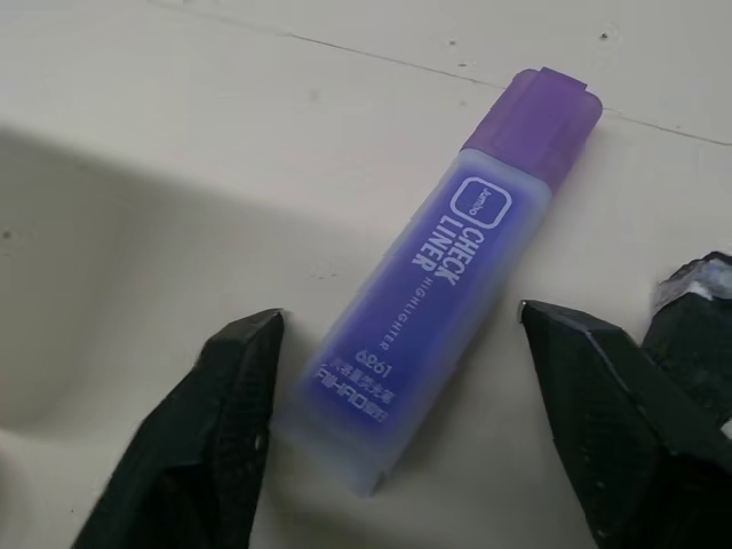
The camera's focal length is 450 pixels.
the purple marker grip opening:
0.9 in
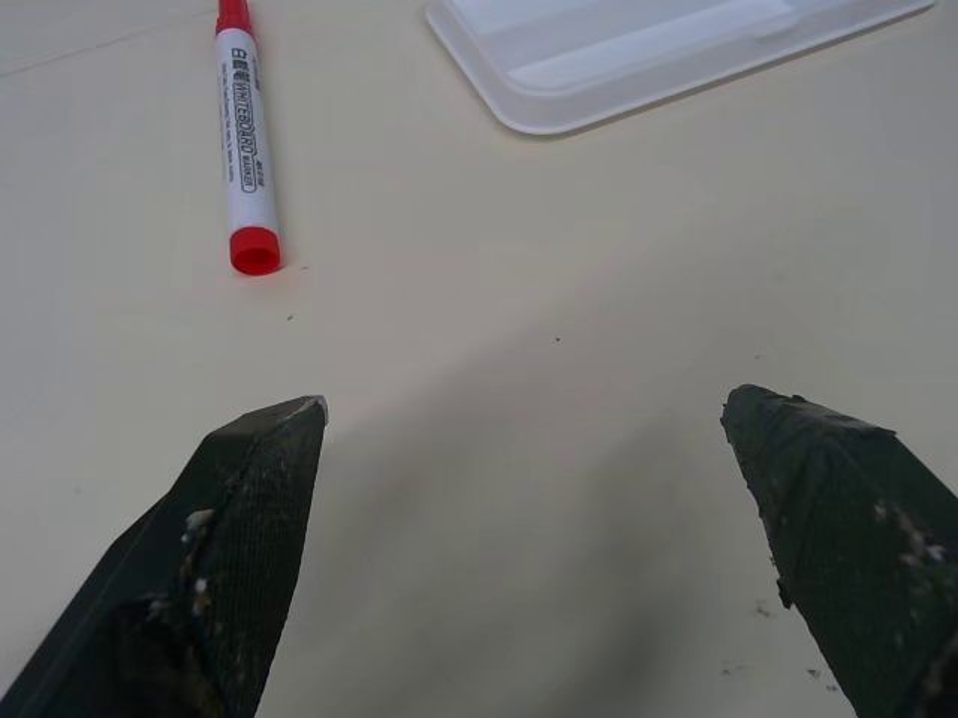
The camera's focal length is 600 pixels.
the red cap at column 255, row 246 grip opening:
0.5 in
